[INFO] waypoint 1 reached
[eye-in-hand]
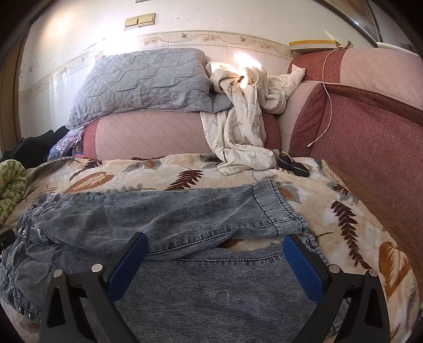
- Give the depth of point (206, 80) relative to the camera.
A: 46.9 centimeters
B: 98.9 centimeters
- A: 46.9 centimeters
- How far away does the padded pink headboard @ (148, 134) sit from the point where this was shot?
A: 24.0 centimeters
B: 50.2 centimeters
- B: 50.2 centimeters
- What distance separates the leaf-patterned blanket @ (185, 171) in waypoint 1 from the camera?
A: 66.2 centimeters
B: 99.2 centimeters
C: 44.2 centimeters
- C: 44.2 centimeters
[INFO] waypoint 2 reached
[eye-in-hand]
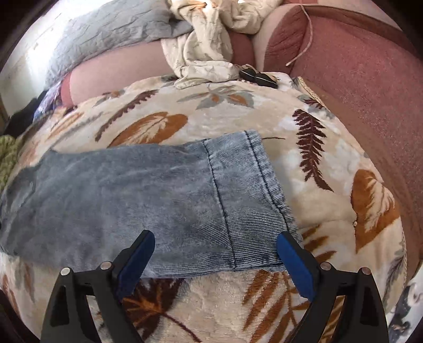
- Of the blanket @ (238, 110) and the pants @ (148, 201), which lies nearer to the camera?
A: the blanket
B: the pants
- B: the pants
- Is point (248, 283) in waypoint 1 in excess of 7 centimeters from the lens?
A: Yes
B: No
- A: Yes
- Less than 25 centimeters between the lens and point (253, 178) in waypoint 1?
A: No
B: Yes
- A: No
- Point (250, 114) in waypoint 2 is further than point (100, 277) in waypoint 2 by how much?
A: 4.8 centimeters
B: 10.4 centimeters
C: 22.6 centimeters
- C: 22.6 centimeters
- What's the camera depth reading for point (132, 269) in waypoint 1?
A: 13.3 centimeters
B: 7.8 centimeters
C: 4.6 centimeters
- B: 7.8 centimeters
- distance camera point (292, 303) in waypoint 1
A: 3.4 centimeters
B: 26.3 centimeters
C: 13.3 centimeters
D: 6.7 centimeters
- C: 13.3 centimeters
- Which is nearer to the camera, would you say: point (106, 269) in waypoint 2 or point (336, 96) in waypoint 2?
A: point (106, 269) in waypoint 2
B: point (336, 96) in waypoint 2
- A: point (106, 269) in waypoint 2
